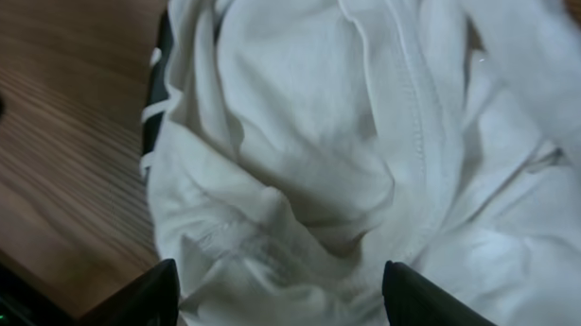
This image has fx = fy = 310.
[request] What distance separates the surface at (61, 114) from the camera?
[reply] 26.7 centimeters, roughly.
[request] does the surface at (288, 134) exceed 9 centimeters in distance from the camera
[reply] yes
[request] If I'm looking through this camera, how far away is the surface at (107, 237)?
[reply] 27.5 centimeters, roughly.
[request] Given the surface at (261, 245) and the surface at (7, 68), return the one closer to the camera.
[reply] The surface at (261, 245), it seems.
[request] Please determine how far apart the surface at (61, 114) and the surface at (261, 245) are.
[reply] Around 22.7 centimeters.
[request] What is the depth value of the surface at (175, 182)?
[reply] Approximately 19.1 centimeters.
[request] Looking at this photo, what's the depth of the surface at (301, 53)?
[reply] It's roughly 17.0 centimeters from the lens.
